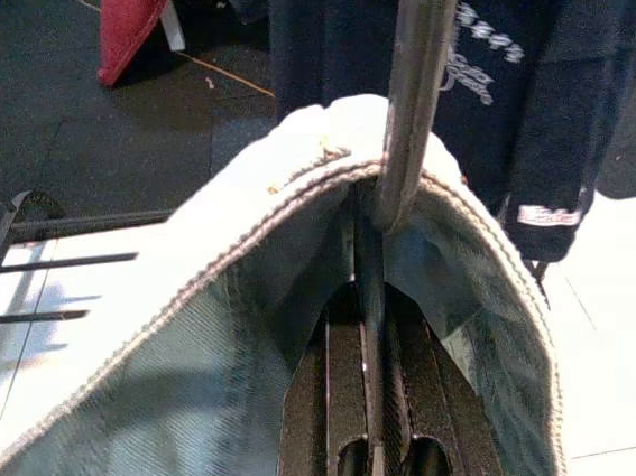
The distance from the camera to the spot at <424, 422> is 6.5 centimeters.
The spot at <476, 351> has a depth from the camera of 10.7 centimeters.
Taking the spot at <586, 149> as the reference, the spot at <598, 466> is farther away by 39.9 centimeters.
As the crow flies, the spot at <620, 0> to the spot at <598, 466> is 74.4 centimeters.
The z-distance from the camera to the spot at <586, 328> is 87.9 centimeters.
